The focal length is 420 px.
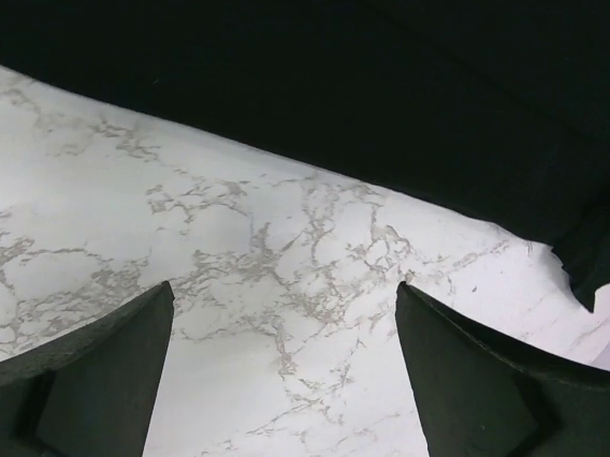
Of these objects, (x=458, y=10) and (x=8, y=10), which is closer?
(x=8, y=10)

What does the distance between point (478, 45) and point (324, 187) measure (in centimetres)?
9.5

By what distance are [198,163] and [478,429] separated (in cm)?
13.1

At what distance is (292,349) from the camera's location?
256 millimetres

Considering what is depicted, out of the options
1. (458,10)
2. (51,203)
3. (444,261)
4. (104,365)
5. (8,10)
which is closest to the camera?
(104,365)

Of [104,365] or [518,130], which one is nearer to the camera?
[104,365]

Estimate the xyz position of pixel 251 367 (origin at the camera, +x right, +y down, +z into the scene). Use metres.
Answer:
(-0.032, 0.083, 0.246)

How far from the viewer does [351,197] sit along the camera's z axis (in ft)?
0.708

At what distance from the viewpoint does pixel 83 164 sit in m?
0.146

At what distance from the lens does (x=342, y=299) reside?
0.834ft

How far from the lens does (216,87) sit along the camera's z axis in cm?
14.7

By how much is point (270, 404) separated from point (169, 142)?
193mm

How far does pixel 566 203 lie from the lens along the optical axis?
11.99 inches

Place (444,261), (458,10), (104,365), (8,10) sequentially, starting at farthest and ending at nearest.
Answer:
1. (444,261)
2. (458,10)
3. (8,10)
4. (104,365)

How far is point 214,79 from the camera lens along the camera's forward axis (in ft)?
0.477

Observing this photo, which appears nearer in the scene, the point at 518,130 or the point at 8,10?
the point at 8,10

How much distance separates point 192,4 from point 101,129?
0.052 meters

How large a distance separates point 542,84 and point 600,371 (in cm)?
19.9

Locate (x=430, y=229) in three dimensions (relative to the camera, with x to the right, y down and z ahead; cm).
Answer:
(7.6, 0.0, 26.0)

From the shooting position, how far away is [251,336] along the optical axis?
23.2cm

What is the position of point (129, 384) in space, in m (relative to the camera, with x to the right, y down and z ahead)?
(-0.046, 0.041, 0.106)

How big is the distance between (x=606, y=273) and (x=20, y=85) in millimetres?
486

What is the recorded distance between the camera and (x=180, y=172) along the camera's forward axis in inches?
6.49
